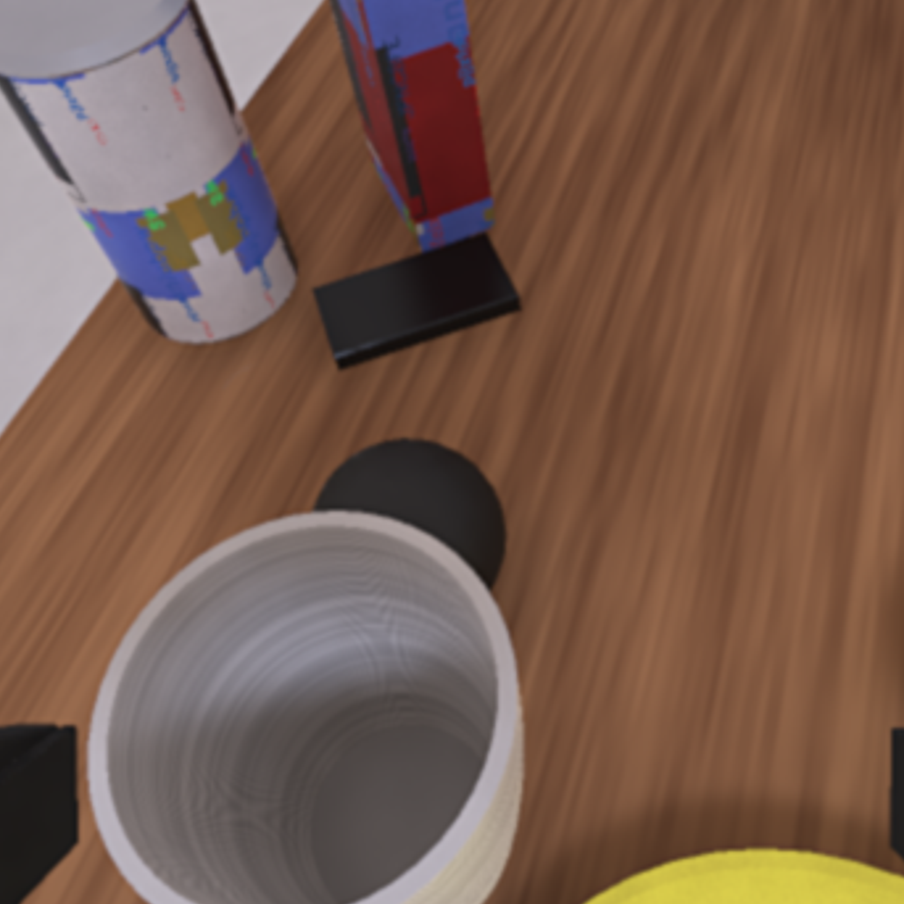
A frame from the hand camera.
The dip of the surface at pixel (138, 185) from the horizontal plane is 90°.
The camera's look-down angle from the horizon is 54°.
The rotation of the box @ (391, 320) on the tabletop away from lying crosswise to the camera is 17°.
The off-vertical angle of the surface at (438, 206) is 0°.
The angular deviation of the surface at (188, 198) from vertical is 0°.
